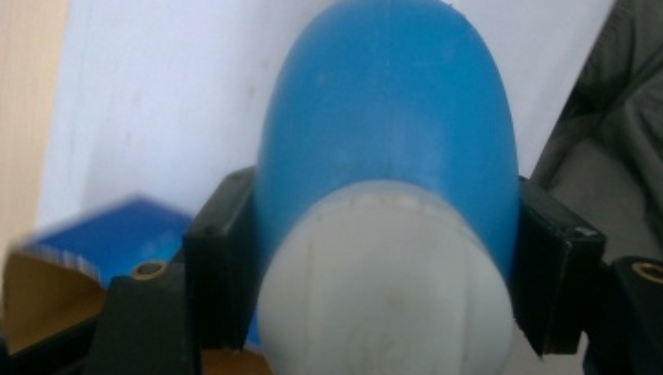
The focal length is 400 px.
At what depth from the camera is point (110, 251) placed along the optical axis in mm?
317

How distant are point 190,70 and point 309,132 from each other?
377 millimetres

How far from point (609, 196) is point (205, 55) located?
0.492 m

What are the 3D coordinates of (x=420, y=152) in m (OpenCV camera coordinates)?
(0.016, -0.006, 0.069)

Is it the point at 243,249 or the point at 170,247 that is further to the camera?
the point at 170,247

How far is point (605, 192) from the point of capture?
18.80 inches

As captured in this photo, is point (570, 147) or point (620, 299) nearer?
point (620, 299)

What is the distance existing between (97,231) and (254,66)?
8.25 inches

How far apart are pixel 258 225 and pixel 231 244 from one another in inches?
0.45

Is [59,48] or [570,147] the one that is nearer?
[59,48]

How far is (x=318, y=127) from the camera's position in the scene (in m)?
0.074

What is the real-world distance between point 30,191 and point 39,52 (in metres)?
0.164

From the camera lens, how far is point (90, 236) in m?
0.328

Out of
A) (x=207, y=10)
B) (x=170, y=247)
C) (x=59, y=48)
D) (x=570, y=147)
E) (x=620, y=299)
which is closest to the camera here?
(x=620, y=299)

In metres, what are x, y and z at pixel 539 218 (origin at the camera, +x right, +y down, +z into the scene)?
(0.041, 0.006, 0.077)

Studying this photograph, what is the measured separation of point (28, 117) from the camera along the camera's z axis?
45.6 centimetres

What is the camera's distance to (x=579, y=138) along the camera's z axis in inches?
20.62

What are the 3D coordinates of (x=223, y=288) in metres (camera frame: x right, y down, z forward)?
(-0.020, 0.018, 0.073)

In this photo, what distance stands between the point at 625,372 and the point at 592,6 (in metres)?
0.397

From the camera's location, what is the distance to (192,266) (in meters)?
0.071

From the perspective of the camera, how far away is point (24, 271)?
309 mm

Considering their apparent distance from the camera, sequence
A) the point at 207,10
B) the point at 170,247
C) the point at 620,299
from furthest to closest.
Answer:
the point at 207,10
the point at 170,247
the point at 620,299

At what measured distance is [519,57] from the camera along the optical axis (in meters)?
0.369
